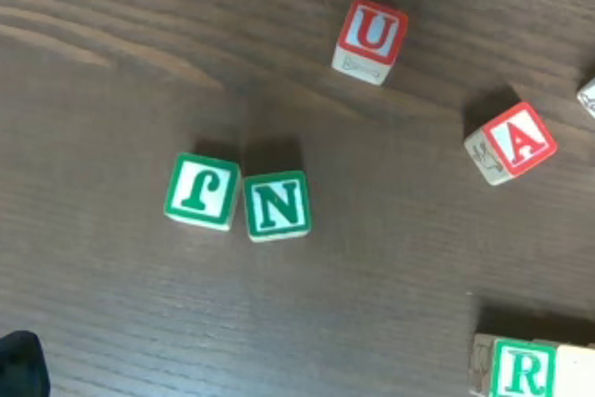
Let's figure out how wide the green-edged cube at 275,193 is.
Close to 0.028 meters.
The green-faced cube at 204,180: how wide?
Around 0.030 meters across.
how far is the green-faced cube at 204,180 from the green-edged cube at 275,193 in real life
Close to 0.034 meters.
